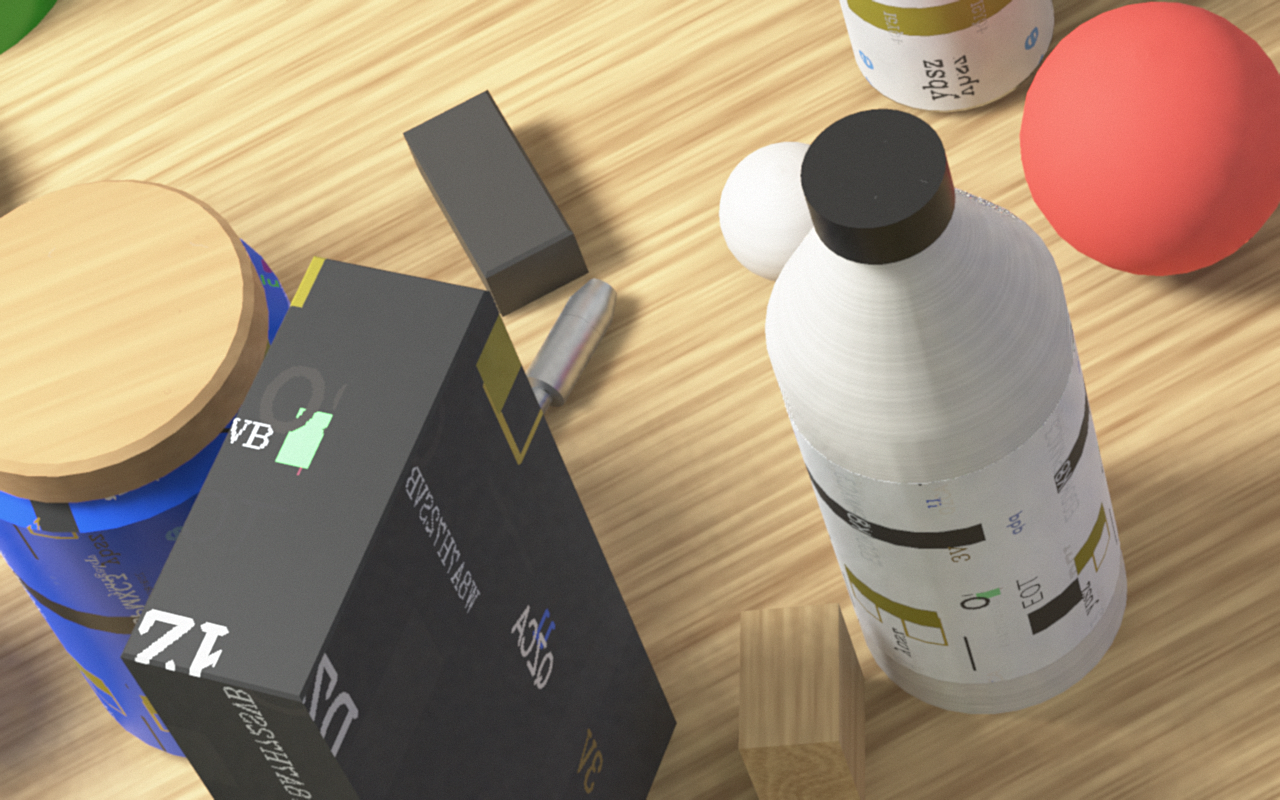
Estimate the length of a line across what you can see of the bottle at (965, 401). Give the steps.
True size ≈ 6.3 cm
Opposite edges: (802, 455), (1080, 364)
Size in the image = √((1080 − 802)² + (455 − 364)²) = 293 px
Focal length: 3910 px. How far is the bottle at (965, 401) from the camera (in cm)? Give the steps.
Distance from the camera = focal length × true size / size in the image = 3910 × 6.3 / 293 = 84.1 cm
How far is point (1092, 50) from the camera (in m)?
0.936
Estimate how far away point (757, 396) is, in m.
0.980
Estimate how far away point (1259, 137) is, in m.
0.930
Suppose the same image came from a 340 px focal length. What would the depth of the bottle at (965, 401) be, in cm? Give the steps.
Distance from the camera = focal length × true size / size in the image = 340 × 6.3 / 293 = 7.3 cm
